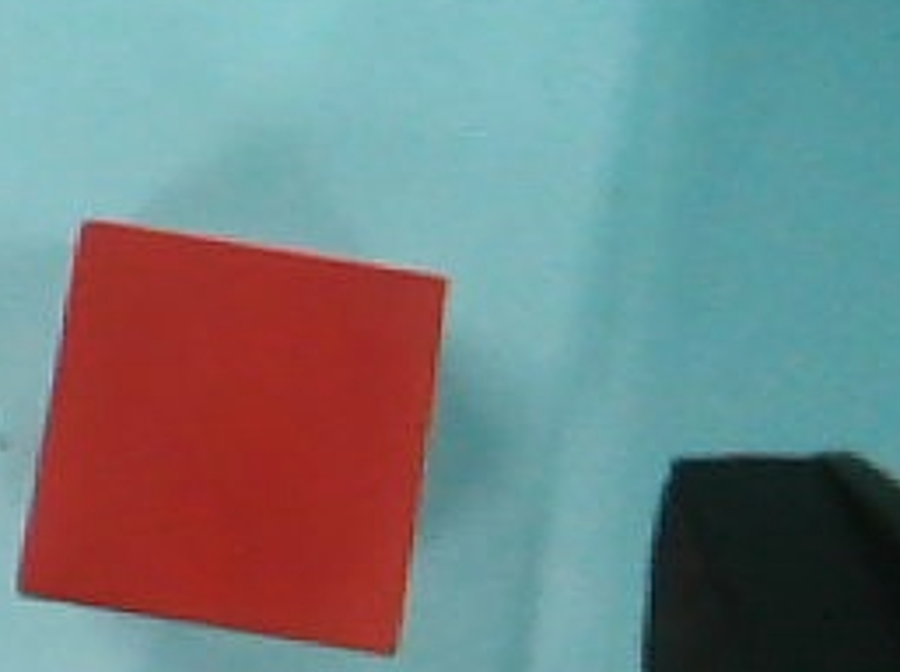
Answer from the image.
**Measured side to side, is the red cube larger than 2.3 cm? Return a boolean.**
true

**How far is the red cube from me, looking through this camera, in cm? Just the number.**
15.8

